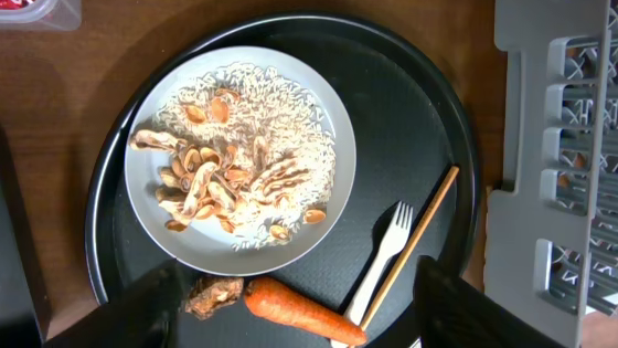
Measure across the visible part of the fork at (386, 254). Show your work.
Real size ≈ 12.8 cm
Edges: (354, 321), (410, 206)
Apparent size = √((410 - 354)² + (321 - 206)²) = 128 px
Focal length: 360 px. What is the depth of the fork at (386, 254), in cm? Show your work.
Distance from the camera = focal length · real size / apparent size = 360 · 12.8 / 128 = 36.0 cm
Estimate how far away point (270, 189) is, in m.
0.30
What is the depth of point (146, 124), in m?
0.26
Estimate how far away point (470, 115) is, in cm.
38.1
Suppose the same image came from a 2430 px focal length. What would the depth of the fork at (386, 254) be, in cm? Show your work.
Distance from the camera = focal length · real size / apparent size = 2430 · 12.8 / 128 = 243.0 cm
